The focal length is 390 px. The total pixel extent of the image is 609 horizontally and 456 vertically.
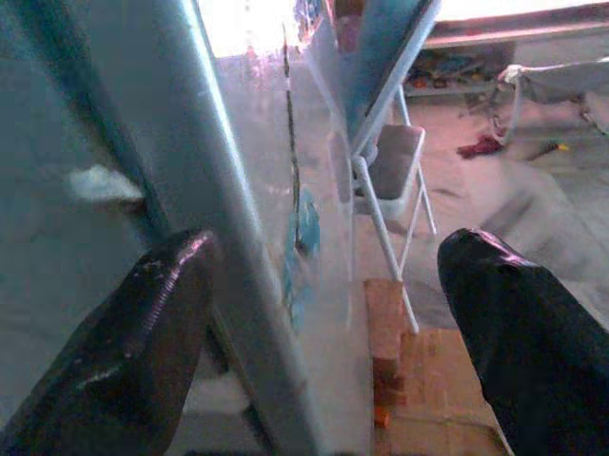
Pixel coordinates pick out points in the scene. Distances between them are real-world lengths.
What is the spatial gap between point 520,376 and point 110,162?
0.380 ft

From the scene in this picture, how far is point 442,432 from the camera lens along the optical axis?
0.801 metres

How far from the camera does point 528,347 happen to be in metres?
0.067

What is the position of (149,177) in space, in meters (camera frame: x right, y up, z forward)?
(-0.048, 0.016, 0.117)

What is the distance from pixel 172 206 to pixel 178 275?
52mm

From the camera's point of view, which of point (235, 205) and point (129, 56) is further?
point (235, 205)

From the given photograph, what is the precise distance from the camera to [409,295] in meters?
1.065

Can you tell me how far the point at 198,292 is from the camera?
0.085 meters

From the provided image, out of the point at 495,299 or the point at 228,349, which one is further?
the point at 228,349

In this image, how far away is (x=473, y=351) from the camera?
8.6 centimetres

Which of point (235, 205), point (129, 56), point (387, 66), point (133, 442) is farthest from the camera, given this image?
point (387, 66)

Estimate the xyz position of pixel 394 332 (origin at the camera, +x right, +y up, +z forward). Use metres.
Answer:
(0.178, -0.211, 0.791)

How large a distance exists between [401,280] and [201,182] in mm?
816

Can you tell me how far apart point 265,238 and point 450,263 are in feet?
0.254

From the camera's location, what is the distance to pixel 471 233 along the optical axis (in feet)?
0.327

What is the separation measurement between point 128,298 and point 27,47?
0.262ft

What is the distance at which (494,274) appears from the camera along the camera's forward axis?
3.02 inches

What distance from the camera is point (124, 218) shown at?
0.123 meters

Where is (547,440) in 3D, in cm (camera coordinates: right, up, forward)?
(4.0, -3.5, 6.4)

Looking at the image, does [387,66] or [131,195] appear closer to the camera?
[131,195]

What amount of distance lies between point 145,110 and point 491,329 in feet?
0.341

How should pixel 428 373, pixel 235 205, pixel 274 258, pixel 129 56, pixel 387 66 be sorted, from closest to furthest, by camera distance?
pixel 129 56 < pixel 235 205 < pixel 274 258 < pixel 387 66 < pixel 428 373

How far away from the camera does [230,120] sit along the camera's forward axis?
0.407ft
